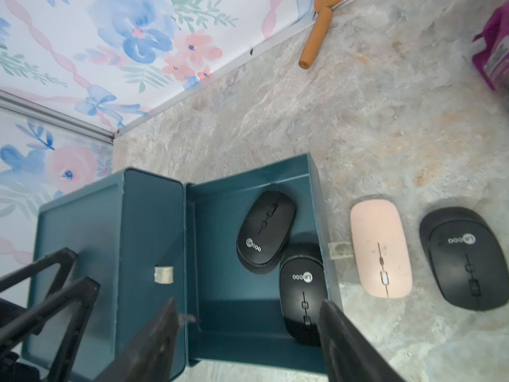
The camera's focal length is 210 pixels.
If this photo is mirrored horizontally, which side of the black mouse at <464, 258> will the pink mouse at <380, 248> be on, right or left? right
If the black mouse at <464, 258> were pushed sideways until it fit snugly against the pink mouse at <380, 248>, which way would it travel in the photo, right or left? left
